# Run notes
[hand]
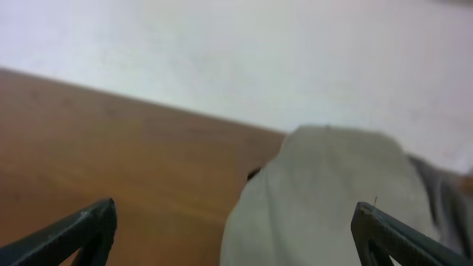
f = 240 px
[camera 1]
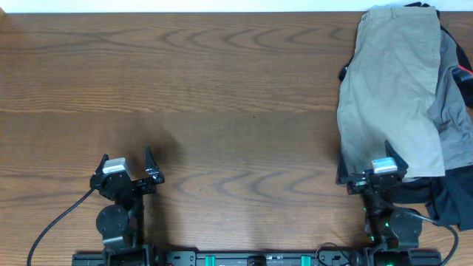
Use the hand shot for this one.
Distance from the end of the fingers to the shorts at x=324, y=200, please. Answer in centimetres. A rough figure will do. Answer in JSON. {"value_cm": 29}
